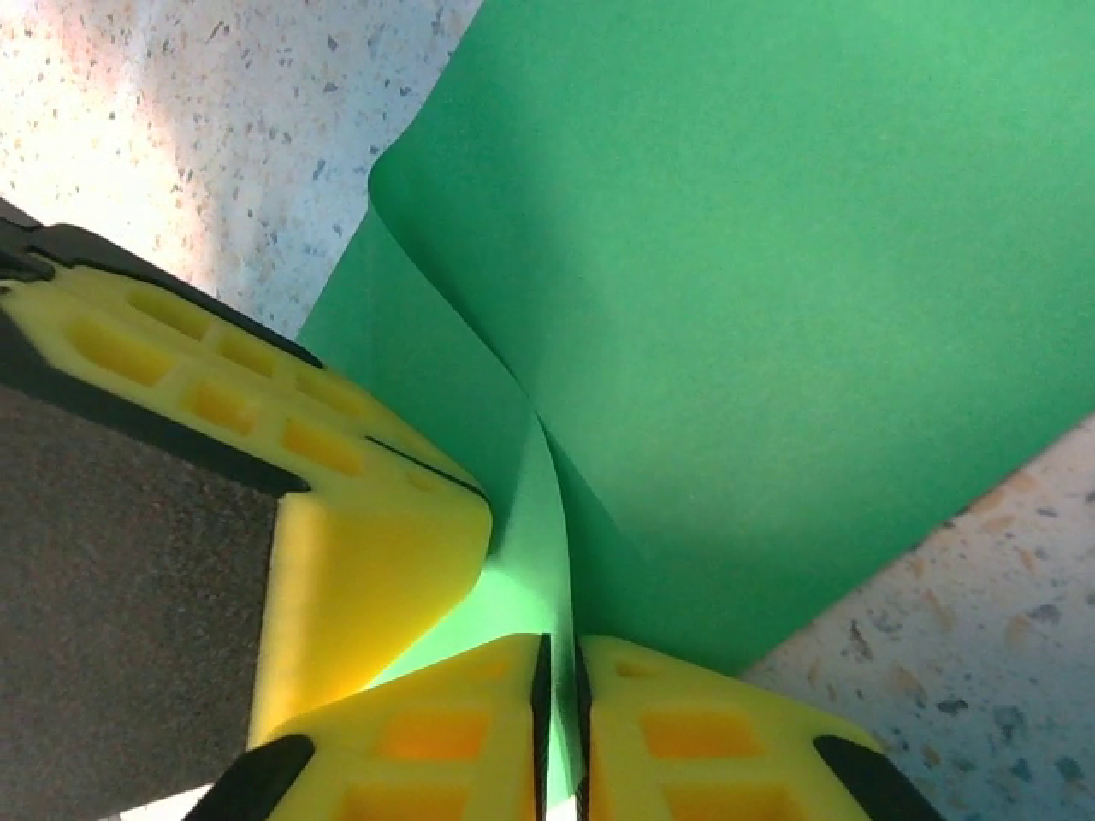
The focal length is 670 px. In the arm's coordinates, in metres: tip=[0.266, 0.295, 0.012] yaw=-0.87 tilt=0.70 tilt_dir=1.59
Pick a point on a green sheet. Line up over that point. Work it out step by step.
Green sheet: pixel (765, 247)
Going straight down, the gripper lands at: (559, 666)
Error right in the picture ~ 0.027 m
Error up in the picture ~ 0.056 m
Picture right, in the arm's axes = (cos(yaw), sin(yaw)) = (cos(-0.87), sin(-0.87)) = (0.645, -0.764)
Picture up, in the arm's axes = (-sin(yaw), cos(yaw)) = (0.764, 0.645)
Move = error right * picture right + error up * picture up = 0.027 * (0.645, -0.764) + 0.056 * (0.764, 0.645) = (0.060, 0.015) m
Target = tip + move = (0.266, 0.295) + (0.060, 0.015) = (0.326, 0.310) m
Distance to move = sqrt(0.060**2 + 0.015**2) = 0.062 m
Lined up before the move (within 0.02 m)? 0.062 >= 0.02, so no
